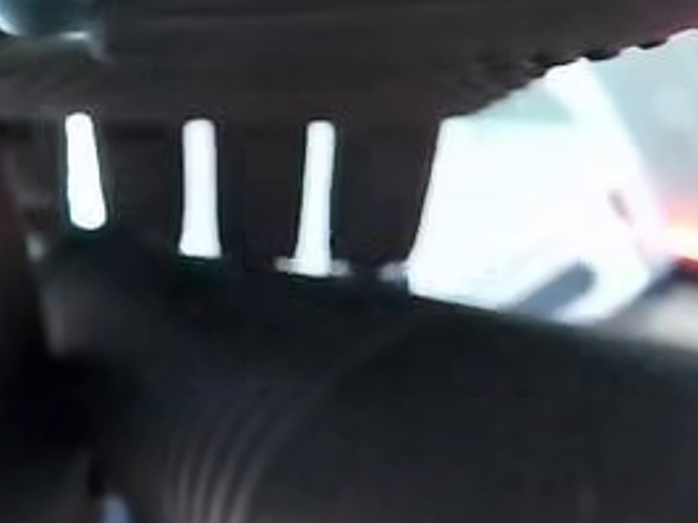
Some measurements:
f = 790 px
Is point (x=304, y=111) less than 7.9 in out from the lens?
Yes
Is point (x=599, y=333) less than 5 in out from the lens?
Yes
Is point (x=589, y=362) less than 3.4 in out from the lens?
Yes
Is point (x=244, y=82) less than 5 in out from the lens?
Yes
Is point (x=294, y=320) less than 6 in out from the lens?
Yes
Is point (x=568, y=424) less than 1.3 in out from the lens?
No
